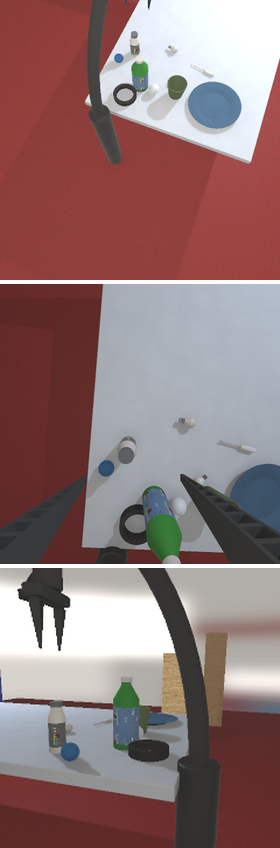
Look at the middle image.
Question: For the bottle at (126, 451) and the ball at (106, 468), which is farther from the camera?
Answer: The ball

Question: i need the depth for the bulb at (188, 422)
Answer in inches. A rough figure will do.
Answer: Around 14 in

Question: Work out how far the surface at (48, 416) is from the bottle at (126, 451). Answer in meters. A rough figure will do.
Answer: Around 0.95 m

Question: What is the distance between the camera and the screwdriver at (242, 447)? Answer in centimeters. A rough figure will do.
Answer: Around 38 cm

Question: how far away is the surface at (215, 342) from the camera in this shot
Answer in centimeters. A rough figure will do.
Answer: Around 37 cm

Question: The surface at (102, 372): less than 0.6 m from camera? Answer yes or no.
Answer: Yes

